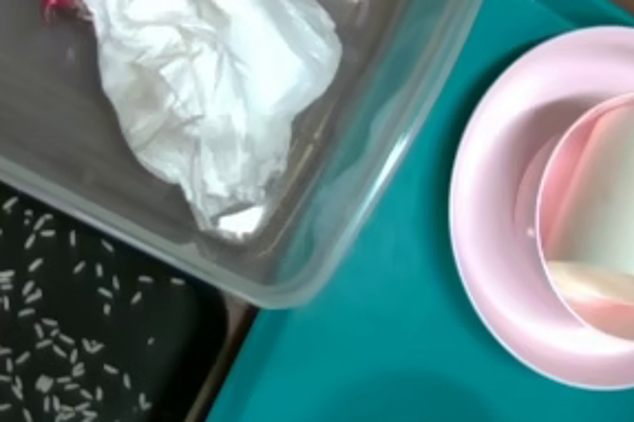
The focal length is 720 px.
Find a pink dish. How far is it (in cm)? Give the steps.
Pixel: (595, 65)
Edge pixels: (593, 30), (623, 387)
Span in the image = √((623 - 593)² + (387 - 30)²) = 358 px
True span ≈ 18.7 cm
Distance from the camera = focal length · true span / span in the image = 720 · 18.7 / 358 = 37.6 cm
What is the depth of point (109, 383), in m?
0.33
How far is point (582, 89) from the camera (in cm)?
38.0
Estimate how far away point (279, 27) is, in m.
0.30
